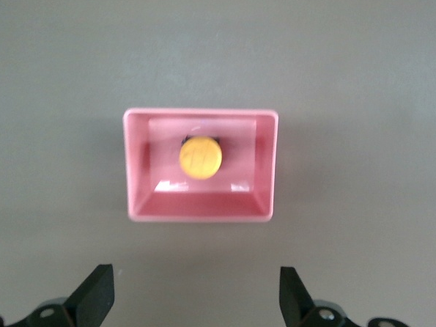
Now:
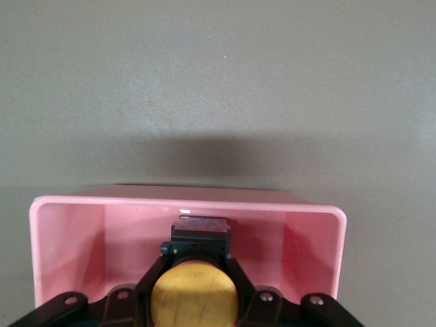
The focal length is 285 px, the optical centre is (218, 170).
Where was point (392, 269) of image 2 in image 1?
[323, 163]
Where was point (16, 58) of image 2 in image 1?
[91, 42]
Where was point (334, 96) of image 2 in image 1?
[281, 55]
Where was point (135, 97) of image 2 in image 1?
[162, 62]
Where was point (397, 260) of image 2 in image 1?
[326, 157]
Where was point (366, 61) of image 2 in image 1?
[300, 33]
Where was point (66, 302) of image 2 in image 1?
on the gripper
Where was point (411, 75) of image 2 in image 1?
[329, 40]
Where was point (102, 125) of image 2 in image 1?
[143, 80]
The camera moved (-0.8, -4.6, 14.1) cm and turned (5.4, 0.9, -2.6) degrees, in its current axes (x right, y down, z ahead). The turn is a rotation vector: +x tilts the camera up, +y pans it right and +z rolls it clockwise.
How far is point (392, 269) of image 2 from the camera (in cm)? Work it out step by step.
In image 1: (323, 163)
Lens distortion: small
Without the rotation = (323, 163) rotated by (-5.4, -0.9, 2.6) degrees = (318, 195)
Disparity in x = 318 − 392 = -74 px
Pixels from centre = 318 − 218 = 100 px
Depth = (focal length × move right − pixels from centre × move ahead) ÷ disparity = (285 × (-0.8) − 100 × 14.1) ÷ (-74) = (-228 − 1410) ÷ (-74) = -1638 ÷ (-74) = 22.1 cm
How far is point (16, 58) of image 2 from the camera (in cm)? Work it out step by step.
In image 1: (91, 42)
Lens distortion: small
Without the rotation = (91, 42) rotated by (-5.4, -0.9, 2.6) degrees = (96, 67)
Disparity in x = 96 − 16 = 80 px
Pixels from centre = 96 − 218 = -122 px
Depth = (focal length × move right − pixels from centre × move ahead) ÷ disparity = (285 × (-0.8) − (-122) × 14.1) ÷ 80 = (-228 − (-1720.2)) ÷ 80 = 1492.2 ÷ 80 = 18.7 cm
